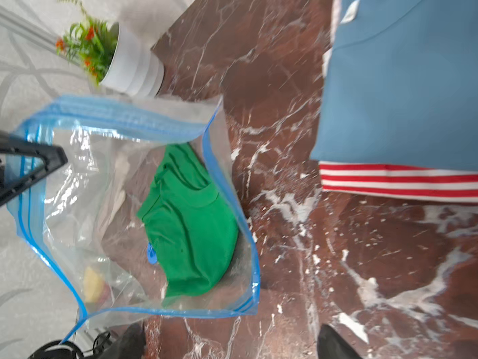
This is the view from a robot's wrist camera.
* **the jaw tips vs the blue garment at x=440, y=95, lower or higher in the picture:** lower
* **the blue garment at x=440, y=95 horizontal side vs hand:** right
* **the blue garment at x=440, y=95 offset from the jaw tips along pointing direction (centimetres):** 10.9
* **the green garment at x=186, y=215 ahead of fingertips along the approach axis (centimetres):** 27.1
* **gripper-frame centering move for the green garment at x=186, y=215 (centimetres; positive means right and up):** (-7.2, -10.0)
